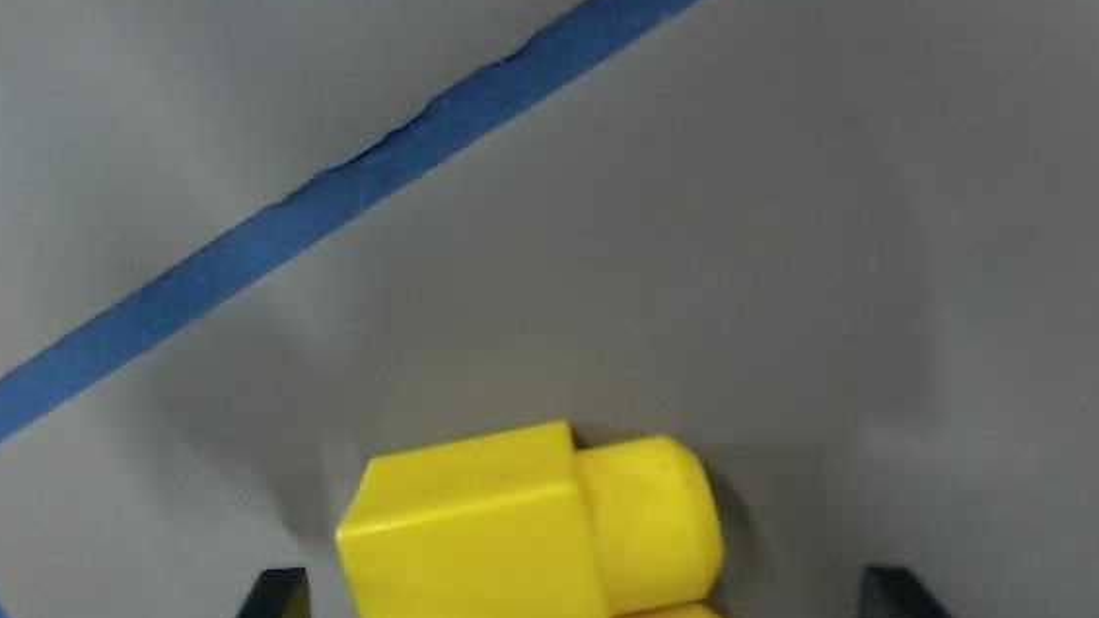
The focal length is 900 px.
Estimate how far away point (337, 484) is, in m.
0.166
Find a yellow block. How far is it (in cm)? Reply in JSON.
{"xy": [496, 552], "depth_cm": 13.5}
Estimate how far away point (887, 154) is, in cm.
15.5
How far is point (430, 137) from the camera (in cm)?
15.6
